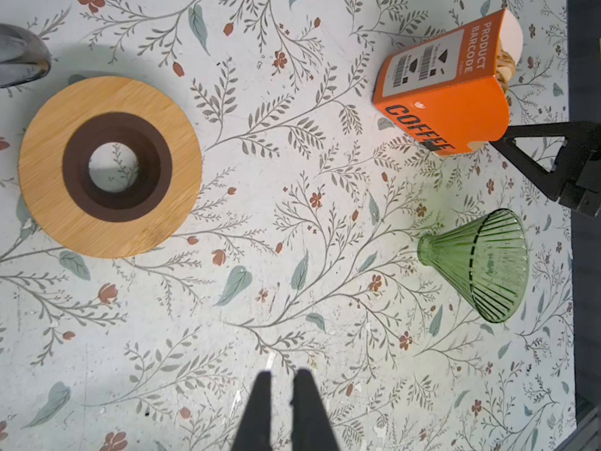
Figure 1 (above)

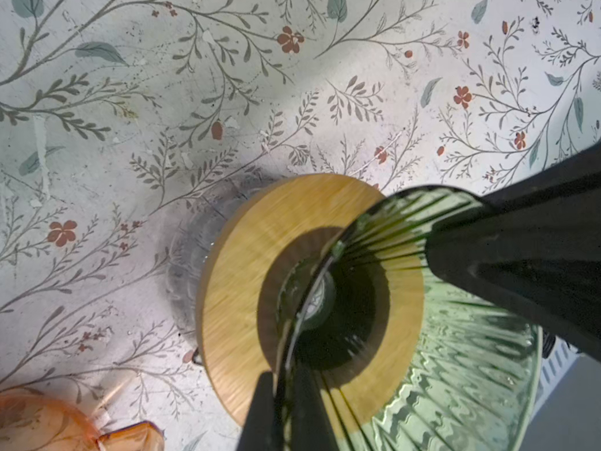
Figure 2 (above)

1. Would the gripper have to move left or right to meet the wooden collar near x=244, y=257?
Left
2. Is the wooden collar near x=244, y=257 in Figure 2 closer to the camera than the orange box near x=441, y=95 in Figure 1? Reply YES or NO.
YES
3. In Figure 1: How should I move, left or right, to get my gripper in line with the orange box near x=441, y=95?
Right
